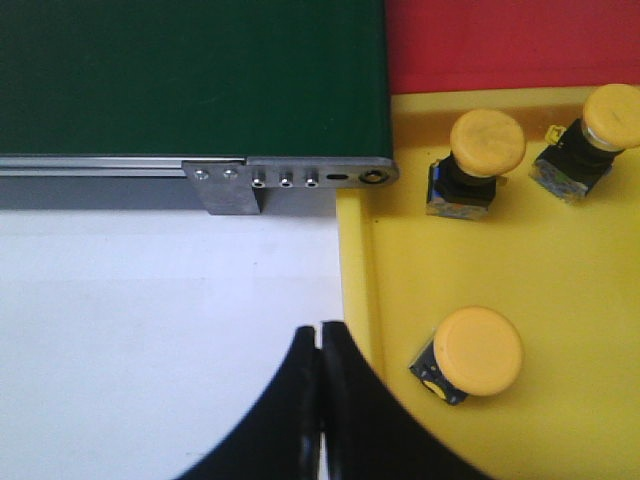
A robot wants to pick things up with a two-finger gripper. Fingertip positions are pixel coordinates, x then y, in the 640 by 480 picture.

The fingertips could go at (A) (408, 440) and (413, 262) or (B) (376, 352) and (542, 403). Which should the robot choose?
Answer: B

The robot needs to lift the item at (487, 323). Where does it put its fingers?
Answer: [[434, 300], [492, 418]]

